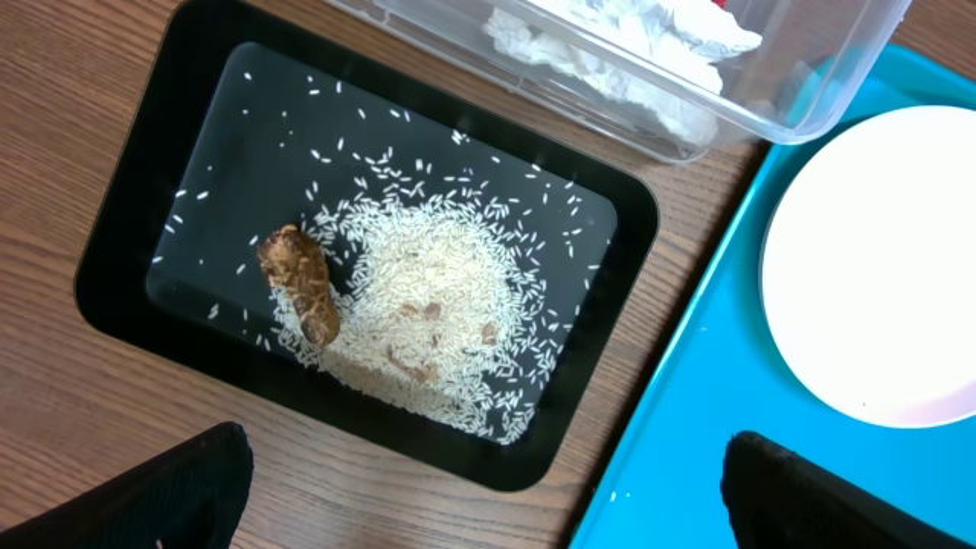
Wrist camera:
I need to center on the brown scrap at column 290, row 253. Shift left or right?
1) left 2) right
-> 1)
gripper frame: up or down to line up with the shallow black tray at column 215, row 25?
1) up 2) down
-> 1)
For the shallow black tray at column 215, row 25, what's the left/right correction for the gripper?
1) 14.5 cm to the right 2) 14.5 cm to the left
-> 2)
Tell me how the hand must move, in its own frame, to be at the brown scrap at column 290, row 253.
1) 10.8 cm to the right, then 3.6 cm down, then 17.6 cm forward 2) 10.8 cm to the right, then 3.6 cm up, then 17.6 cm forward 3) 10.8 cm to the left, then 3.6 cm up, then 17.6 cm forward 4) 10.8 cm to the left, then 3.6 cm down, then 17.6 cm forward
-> 4)
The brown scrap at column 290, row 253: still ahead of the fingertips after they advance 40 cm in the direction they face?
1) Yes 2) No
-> 2)
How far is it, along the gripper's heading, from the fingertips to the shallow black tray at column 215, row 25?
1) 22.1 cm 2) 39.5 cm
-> 1)
